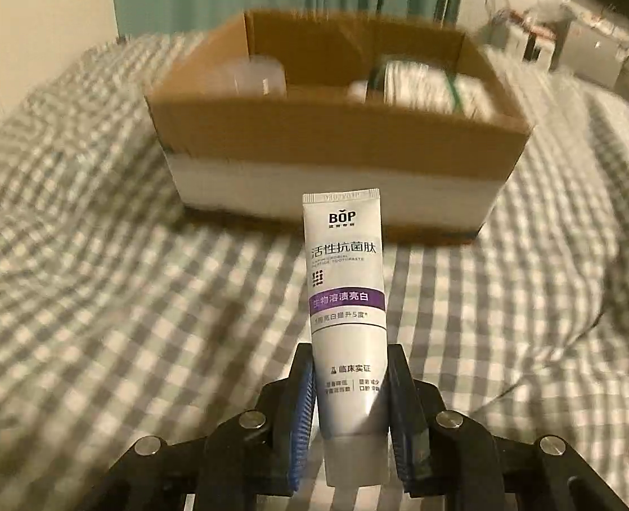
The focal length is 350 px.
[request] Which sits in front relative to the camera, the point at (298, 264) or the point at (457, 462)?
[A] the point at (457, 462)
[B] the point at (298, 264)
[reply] [A] the point at (457, 462)
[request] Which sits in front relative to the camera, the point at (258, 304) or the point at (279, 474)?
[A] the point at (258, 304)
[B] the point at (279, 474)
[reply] [B] the point at (279, 474)
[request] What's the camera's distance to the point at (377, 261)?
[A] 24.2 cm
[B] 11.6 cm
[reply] [B] 11.6 cm
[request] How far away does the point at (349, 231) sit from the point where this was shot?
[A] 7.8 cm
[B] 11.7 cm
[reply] [B] 11.7 cm
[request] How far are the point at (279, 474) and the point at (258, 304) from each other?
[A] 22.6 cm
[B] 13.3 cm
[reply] [B] 13.3 cm
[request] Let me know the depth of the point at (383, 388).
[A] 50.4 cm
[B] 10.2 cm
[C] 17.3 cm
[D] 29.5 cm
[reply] [B] 10.2 cm
